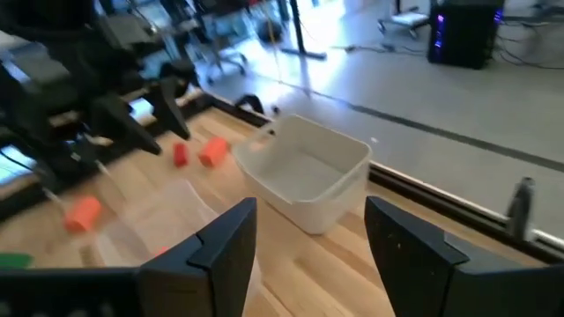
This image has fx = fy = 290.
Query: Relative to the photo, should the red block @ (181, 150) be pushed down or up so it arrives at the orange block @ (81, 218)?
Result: Down
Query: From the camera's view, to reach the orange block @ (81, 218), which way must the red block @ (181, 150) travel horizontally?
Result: Left
